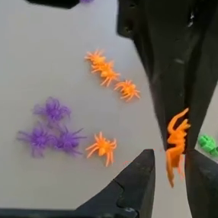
Question: The orange spider at column 177, row 143 from point column 30, row 200, distance in cm? Return JSON.
Answer: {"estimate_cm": 14.1}

Question: Does the camera see point column 159, row 175 at a greater distance than the orange spider at column 177, row 143? Return JSON.
Answer: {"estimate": true}

Question: Depth comparison between point column 181, row 132 and point column 48, row 208: which is farther? Return JSON.
Answer: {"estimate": "point column 48, row 208"}

Question: How far into the scene is point column 186, row 43, counting from the camera in cm? Return JSON.
Answer: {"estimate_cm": 10.9}

Question: What's the camera depth reading for point column 133, row 152 in cm? Return JSON.
Answer: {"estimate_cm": 25.6}

Question: Give me the difference in range between point column 30, row 200 and point column 139, row 4, the first being farther. Report lengths in cm. Return JSON.
Answer: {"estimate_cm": 8.9}

